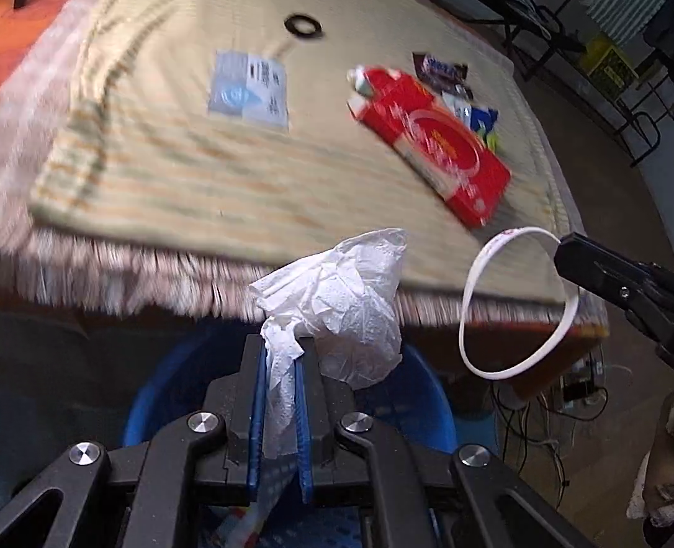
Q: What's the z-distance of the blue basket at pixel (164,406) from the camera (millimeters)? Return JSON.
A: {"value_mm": 219}
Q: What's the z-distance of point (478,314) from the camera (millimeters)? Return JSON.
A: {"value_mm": 284}
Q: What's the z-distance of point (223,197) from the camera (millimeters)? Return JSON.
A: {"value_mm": 213}
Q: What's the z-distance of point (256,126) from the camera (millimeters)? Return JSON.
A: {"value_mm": 242}
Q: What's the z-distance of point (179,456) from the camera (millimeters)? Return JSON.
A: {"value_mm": 65}
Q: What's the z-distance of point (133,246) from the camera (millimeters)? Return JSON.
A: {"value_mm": 181}
